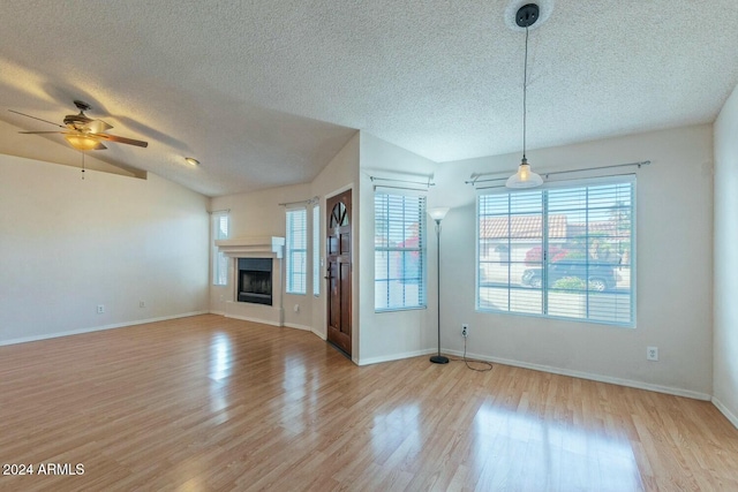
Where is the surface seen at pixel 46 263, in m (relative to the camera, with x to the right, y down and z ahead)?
(-5.07, 0.27, 5.10)

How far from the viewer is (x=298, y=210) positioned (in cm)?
602

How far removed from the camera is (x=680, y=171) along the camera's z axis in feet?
10.3

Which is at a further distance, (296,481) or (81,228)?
(81,228)

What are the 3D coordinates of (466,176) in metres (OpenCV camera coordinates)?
(1.28, -0.91, 4.24)

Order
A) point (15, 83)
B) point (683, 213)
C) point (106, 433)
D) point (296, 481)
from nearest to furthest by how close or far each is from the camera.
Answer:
point (296, 481), point (106, 433), point (683, 213), point (15, 83)

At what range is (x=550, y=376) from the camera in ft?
11.7

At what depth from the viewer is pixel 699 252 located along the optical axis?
10.1 feet

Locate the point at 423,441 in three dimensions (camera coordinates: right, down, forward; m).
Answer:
(0.39, 1.39, 2.29)

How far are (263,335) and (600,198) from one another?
4995mm

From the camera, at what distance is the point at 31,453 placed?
84.7 inches

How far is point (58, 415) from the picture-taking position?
8.74 feet

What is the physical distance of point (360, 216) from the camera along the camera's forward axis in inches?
154

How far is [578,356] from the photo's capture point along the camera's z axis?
3.54 meters

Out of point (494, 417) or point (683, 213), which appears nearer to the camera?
point (494, 417)

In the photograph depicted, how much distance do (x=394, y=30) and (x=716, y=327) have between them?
3.77 m

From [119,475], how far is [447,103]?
12.2 ft

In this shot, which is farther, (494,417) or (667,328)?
(667,328)

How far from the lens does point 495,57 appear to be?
2.44 meters

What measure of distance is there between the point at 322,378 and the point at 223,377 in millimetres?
1072

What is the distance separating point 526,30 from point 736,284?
2559 mm

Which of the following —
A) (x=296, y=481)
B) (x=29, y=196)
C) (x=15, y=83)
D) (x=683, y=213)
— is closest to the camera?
(x=296, y=481)

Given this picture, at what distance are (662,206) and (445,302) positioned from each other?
247 cm
